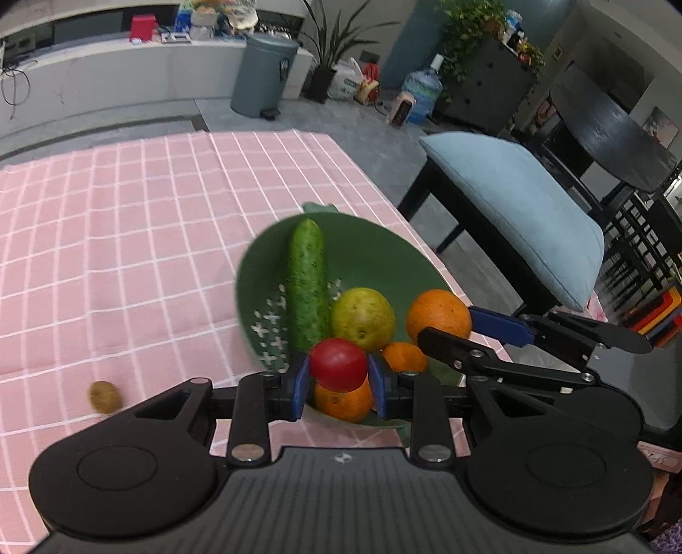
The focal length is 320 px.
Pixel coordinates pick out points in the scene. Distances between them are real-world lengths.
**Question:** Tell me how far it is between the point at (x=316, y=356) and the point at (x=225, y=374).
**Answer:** 132 millimetres.

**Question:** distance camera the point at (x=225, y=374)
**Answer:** 239 millimetres.

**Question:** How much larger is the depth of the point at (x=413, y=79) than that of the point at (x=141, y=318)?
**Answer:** 1585 millimetres.

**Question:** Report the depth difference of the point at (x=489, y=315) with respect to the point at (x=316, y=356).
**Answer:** 52 millimetres.

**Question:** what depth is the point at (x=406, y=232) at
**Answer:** 448 millimetres.

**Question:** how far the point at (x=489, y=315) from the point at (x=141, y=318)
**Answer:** 276 millimetres.

